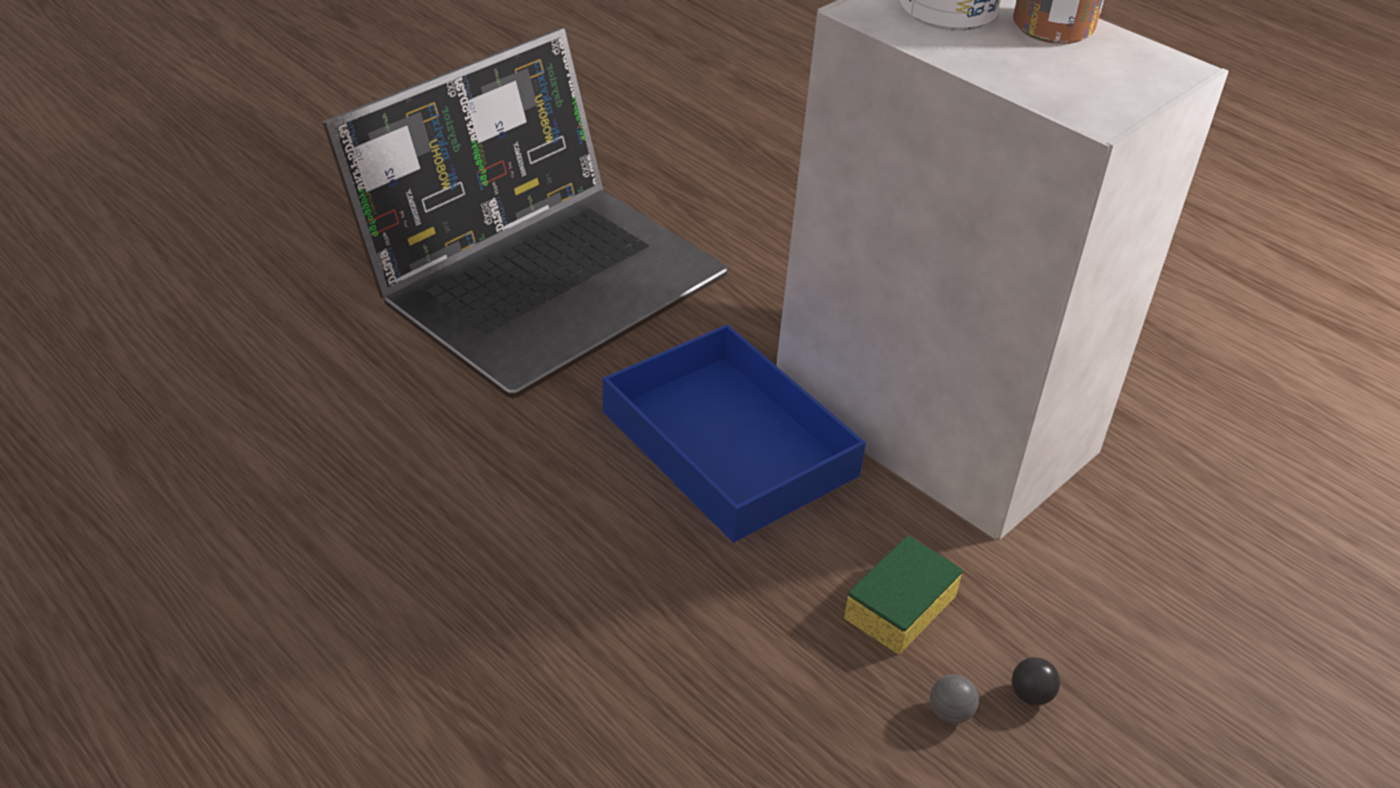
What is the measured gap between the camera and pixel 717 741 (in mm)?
1199

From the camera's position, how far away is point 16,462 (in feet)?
4.615

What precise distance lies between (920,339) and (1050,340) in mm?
152

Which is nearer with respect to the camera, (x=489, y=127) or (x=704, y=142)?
(x=489, y=127)

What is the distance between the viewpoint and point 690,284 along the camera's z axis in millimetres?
1674

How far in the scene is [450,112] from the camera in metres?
1.635

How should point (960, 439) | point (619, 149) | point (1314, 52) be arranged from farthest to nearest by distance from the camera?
point (1314, 52) > point (619, 149) > point (960, 439)

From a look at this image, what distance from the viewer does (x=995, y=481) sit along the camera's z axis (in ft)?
4.458

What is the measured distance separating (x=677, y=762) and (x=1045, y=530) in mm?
473

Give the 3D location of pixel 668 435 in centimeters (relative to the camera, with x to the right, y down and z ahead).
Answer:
(-3.4, 4.5, 148.3)

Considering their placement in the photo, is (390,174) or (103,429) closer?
(103,429)

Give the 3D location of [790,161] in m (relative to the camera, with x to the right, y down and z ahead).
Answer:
(0.126, -0.325, 1.921)

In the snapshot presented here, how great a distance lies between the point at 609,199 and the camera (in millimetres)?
1804

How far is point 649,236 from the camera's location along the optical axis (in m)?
1.746

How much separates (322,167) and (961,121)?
98.9cm

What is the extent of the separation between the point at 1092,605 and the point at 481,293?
0.779 m

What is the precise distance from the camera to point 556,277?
1671 millimetres
